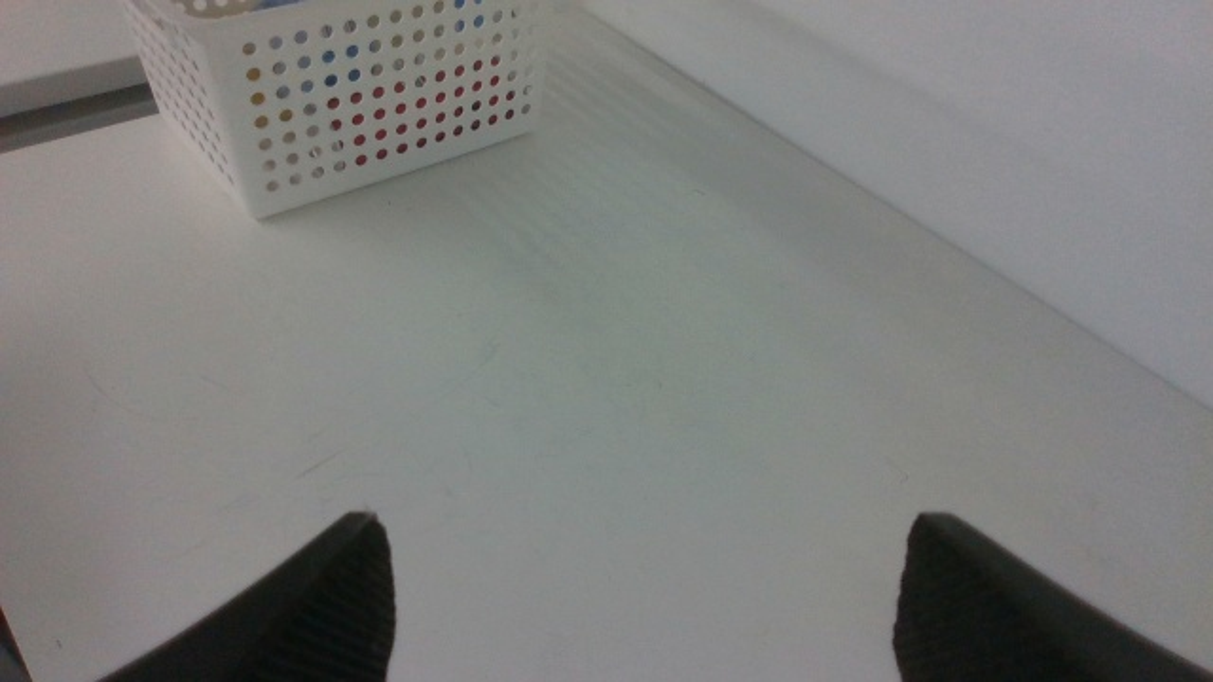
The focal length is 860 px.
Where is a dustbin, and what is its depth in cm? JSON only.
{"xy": [342, 114], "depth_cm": 56.8}
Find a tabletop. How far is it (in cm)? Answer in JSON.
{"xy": [626, 436], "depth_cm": 48.7}
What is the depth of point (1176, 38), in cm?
47.8
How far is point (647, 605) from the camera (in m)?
0.412
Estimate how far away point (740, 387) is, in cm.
52.5
